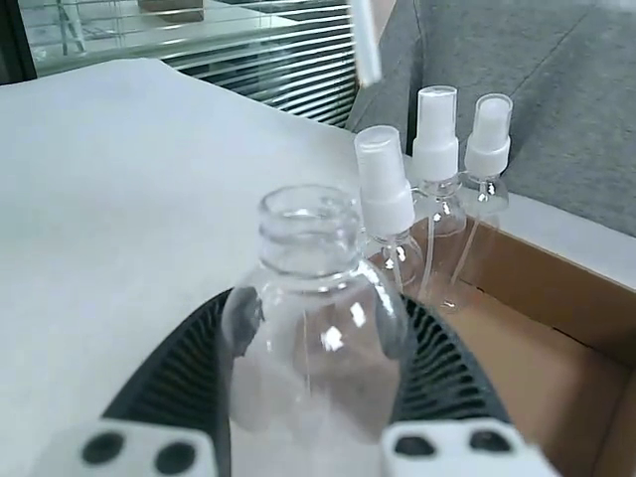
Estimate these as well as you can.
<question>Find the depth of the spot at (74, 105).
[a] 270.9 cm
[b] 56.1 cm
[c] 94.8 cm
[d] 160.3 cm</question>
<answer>b</answer>
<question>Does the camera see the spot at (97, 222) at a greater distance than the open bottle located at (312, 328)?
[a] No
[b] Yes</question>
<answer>b</answer>
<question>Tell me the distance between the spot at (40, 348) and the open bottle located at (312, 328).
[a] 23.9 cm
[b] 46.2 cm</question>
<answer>a</answer>
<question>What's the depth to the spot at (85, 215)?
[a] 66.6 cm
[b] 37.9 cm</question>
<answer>b</answer>
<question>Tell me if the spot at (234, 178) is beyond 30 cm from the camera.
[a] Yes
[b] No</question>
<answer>a</answer>
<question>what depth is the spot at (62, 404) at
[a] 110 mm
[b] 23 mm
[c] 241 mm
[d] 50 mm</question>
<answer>c</answer>
